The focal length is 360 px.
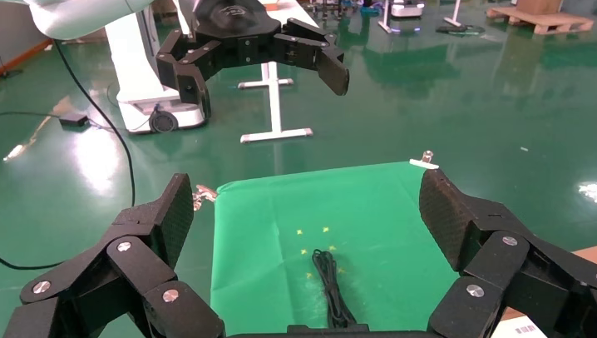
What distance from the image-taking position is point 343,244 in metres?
0.77

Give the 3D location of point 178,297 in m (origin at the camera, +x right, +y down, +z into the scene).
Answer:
(-0.027, 0.029, 0.081)

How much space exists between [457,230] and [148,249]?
0.10 meters

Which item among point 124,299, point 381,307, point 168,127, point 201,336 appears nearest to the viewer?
point 201,336

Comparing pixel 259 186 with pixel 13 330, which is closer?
pixel 13 330

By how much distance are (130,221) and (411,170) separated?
3.119 ft

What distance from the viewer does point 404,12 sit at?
10.780ft

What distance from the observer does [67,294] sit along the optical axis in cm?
8.4

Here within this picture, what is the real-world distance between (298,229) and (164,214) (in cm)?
70.6

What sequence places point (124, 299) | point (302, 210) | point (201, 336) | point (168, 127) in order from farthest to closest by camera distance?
1. point (168, 127)
2. point (302, 210)
3. point (124, 299)
4. point (201, 336)

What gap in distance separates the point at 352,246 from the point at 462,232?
26.14 inches

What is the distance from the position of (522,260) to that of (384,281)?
0.63 m

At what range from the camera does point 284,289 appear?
67.8 cm

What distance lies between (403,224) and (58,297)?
0.80 metres

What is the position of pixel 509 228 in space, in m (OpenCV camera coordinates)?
(0.062, 0.018, 0.110)

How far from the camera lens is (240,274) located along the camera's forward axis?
0.71 meters

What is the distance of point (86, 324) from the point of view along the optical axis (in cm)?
9.1

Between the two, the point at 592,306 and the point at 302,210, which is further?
the point at 302,210

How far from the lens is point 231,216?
0.85 metres

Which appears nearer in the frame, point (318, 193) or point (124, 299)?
point (124, 299)

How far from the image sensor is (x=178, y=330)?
73 mm

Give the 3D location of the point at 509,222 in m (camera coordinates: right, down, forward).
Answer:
(0.064, 0.016, 0.113)

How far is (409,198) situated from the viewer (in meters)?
0.89
